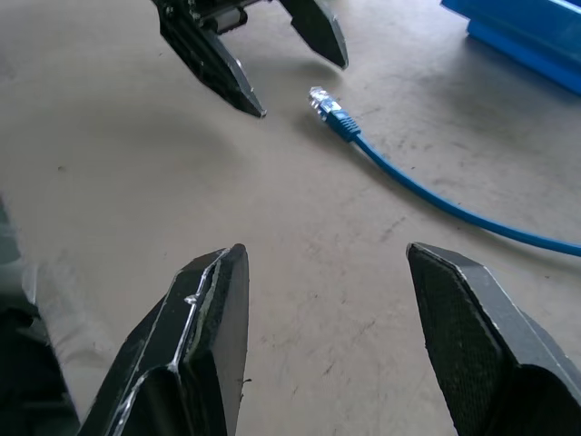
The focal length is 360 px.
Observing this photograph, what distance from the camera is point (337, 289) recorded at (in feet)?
0.518

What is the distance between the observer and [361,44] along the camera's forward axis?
261 millimetres

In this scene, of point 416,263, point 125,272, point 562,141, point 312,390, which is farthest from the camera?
point 562,141

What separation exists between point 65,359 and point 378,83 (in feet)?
0.753

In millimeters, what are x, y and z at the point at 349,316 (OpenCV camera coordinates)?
(27, 42, 151)

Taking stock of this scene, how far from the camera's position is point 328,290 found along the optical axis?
0.519 feet

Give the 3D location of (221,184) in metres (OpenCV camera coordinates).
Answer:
(-0.034, -0.018, 0.191)

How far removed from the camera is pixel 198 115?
0.217 meters

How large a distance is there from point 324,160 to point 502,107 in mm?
119

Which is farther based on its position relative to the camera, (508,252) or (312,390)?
(508,252)

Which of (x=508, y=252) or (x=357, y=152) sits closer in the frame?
(x=508, y=252)

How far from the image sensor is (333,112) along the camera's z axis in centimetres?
20.8

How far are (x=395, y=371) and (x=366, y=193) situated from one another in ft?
0.285

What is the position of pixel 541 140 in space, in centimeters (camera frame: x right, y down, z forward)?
(14.6, -4.4, 20.2)

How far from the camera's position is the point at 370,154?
19.7 cm

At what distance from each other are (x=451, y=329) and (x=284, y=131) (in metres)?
0.159

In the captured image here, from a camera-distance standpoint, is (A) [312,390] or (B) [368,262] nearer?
(A) [312,390]

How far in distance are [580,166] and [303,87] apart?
0.163 meters

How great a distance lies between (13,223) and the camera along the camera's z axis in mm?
182

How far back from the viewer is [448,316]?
0.254 feet

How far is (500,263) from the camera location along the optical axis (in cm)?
16.2

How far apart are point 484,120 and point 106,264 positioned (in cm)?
22.3

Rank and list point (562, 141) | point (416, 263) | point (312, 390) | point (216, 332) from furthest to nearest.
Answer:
point (562, 141)
point (312, 390)
point (416, 263)
point (216, 332)
